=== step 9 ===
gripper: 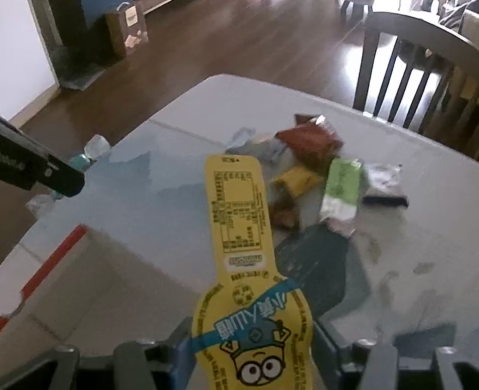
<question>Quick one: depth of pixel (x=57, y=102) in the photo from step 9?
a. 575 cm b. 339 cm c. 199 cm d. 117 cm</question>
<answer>c</answer>
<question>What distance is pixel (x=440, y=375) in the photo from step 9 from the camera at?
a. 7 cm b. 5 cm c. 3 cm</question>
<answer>a</answer>
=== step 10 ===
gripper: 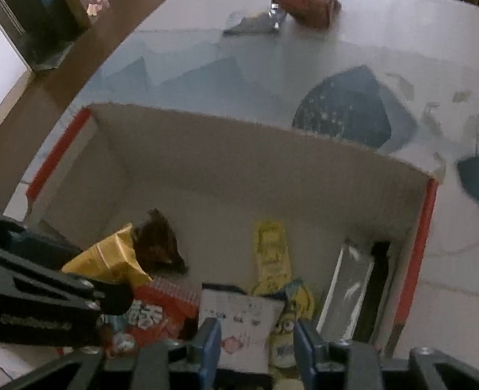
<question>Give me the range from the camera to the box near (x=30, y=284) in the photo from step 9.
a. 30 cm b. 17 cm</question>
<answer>a</answer>
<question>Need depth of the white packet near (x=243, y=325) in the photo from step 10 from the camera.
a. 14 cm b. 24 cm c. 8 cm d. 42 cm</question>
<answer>b</answer>
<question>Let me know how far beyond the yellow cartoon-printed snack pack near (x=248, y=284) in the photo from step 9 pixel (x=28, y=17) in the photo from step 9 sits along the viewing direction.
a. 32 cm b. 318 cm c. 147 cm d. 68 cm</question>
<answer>c</answer>
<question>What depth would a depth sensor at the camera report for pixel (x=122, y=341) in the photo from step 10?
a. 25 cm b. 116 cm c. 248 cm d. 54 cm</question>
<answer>a</answer>
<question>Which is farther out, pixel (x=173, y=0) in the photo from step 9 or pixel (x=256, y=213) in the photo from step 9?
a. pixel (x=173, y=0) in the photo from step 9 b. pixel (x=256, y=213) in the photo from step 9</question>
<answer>a</answer>
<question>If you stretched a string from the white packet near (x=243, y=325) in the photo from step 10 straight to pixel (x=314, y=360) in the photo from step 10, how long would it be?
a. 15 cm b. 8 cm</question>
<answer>a</answer>
